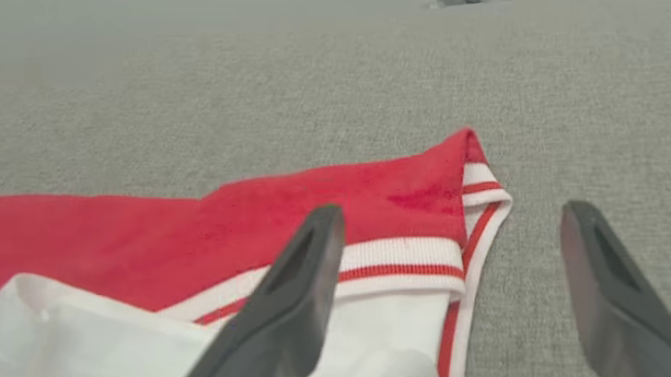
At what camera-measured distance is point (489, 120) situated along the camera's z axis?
0.732 ft

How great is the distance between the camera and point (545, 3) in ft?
1.013

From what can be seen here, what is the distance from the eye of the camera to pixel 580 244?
0.298 feet

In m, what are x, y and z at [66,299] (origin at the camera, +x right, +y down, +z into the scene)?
(-0.066, 0.028, 0.150)

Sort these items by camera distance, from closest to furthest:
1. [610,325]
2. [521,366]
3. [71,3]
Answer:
[610,325], [521,366], [71,3]

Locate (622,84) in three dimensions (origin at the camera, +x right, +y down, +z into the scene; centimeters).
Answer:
(12.7, -4.7, 22.1)

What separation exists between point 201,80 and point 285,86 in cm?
5.7

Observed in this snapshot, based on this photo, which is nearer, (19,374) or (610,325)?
(610,325)

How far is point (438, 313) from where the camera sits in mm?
148

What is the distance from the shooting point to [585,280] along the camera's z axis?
8.7 cm

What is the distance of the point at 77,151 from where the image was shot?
0.940 feet

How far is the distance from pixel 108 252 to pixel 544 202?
0.155 meters

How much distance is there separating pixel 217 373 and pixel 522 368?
96mm

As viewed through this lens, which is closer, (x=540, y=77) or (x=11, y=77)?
(x=540, y=77)

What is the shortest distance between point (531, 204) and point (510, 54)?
11.6cm

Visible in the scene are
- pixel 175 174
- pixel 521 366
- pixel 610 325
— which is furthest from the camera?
pixel 175 174

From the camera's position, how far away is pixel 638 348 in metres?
0.071

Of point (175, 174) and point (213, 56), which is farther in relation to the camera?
point (213, 56)

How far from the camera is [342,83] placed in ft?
0.906

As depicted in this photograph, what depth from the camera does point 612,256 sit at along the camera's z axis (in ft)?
0.285

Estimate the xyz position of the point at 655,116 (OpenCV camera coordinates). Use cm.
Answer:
(12.9, -3.0, 19.8)

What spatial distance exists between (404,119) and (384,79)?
0.132 ft

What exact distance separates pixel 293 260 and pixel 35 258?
0.528 feet
